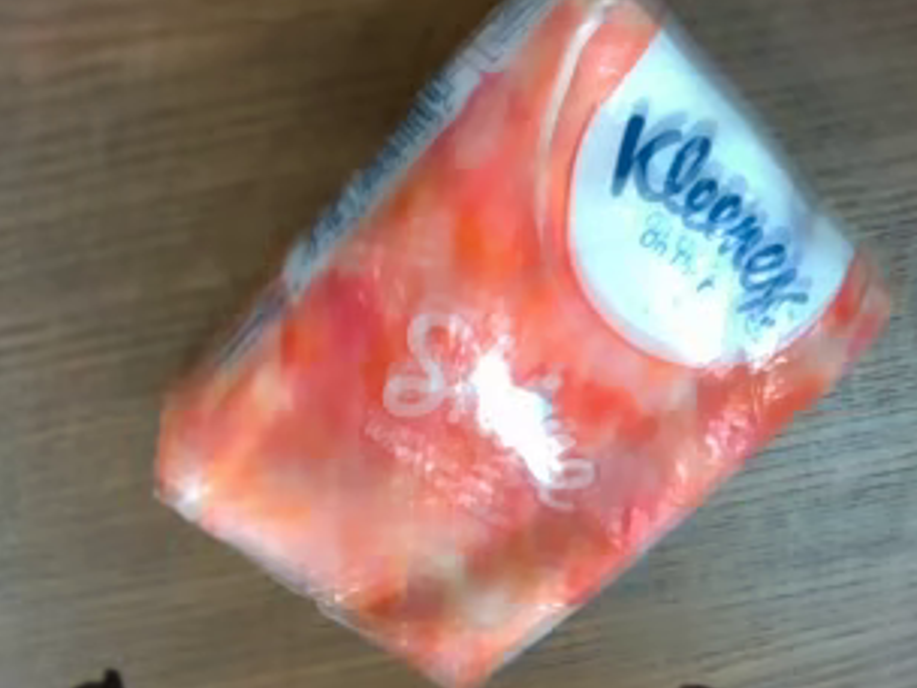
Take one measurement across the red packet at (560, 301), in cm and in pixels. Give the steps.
True size: about 7.3 cm
Edges: (284, 578), (749, 113)
Size in the image = sqrt((749 - 284)^2 + (578 - 113)^2) = 658 px
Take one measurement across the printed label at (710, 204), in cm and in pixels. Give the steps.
True size: about 2.4 cm
Edges: (603, 312), (769, 146)
Size in the image = sqrt((769 - 603)^2 + (312 - 146)^2) = 235 px
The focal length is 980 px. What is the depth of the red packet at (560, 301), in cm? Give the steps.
Distance from the camera = focal length * true size / size in the image = 980 * 7.3 / 658 = 10.9 cm
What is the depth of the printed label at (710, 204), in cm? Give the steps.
Distance from the camera = focal length * true size / size in the image = 980 * 2.4 / 235 = 10.0 cm
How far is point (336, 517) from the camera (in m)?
0.113
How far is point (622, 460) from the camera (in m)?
0.112
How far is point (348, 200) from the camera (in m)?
0.113
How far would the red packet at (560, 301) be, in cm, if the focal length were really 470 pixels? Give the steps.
Distance from the camera = focal length * true size / size in the image = 470 * 7.3 / 658 = 5.2 cm
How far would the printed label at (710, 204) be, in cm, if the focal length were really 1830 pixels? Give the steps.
Distance from the camera = focal length * true size / size in the image = 1830 * 2.4 / 235 = 18.7 cm
